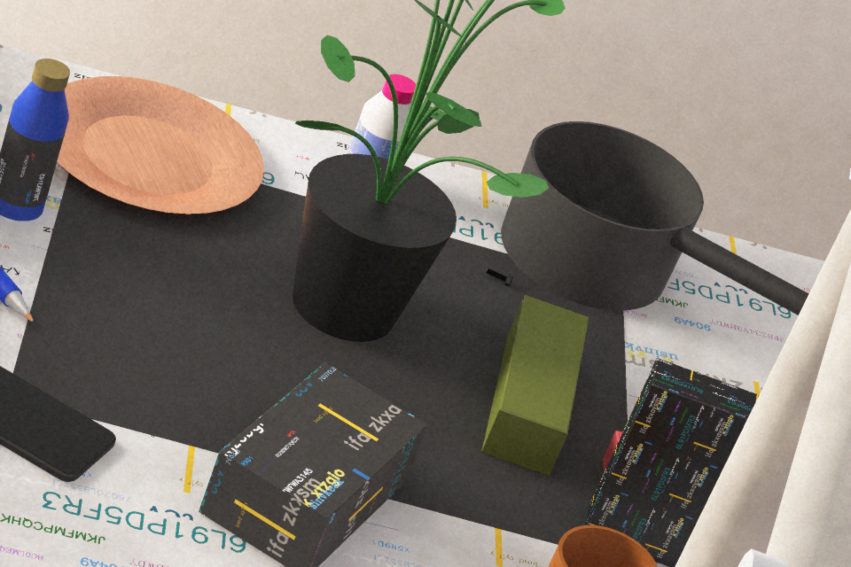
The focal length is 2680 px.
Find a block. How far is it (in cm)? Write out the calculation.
Position in the image: (536, 385)
Opposite edges: (498, 376), (574, 393)
Size in pixels = √((574 − 498)² + (393 − 376)²) = 78 px
True size ≈ 6.7 cm
Depth = focal length × true size ÷ size in pixels = 2680 × 6.7 ÷ 78 = 230.2 cm
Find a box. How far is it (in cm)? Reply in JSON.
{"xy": [312, 469], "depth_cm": 205.5}
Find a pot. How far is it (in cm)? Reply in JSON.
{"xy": [624, 195], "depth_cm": 258.6}
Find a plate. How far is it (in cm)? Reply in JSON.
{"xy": [157, 146], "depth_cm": 245.5}
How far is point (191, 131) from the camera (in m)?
2.490
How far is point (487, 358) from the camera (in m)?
2.356
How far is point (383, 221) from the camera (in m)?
2.258
